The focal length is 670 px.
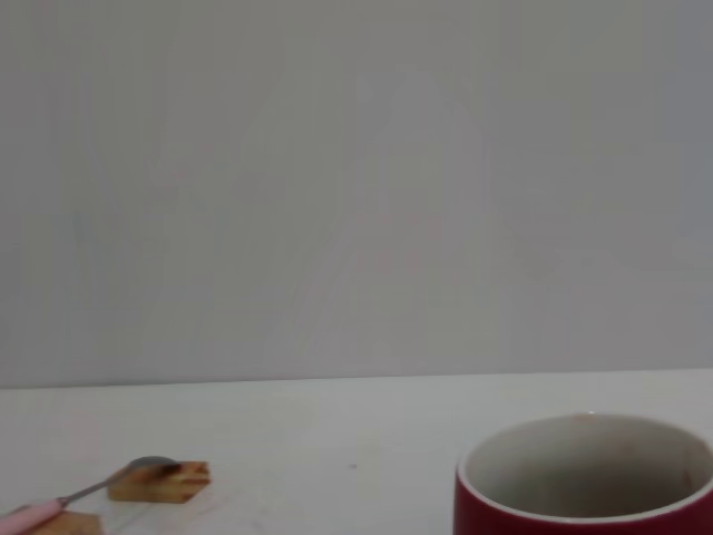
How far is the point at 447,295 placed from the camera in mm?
570

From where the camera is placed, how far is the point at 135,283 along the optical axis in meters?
0.65

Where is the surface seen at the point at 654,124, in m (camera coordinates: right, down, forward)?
(0.205, -0.102, 0.480)

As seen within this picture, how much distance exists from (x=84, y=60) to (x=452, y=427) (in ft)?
1.47

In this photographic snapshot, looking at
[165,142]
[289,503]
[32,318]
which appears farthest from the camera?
[32,318]

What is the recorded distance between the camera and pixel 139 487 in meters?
0.41

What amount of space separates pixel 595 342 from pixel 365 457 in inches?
8.56

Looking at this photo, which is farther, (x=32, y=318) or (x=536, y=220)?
(x=32, y=318)

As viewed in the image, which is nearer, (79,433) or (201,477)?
(201,477)

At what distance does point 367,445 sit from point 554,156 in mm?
254

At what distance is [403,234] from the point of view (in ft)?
1.86

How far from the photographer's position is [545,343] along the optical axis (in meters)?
0.55

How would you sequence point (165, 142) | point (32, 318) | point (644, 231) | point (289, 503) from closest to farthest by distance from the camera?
1. point (289, 503)
2. point (644, 231)
3. point (165, 142)
4. point (32, 318)

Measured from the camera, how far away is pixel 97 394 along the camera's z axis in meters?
0.67

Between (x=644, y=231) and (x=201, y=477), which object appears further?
(x=644, y=231)

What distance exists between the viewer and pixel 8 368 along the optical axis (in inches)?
28.30

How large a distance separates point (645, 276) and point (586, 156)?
102 millimetres

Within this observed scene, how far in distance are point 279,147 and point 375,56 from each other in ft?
0.37

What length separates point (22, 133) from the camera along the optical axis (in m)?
0.64

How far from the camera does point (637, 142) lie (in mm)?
487

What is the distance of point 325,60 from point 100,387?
400 millimetres

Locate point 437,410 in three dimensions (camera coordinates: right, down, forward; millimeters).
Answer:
(55, 107, 511)

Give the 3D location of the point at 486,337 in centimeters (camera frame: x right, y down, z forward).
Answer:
(10.3, 5.7, 56.9)
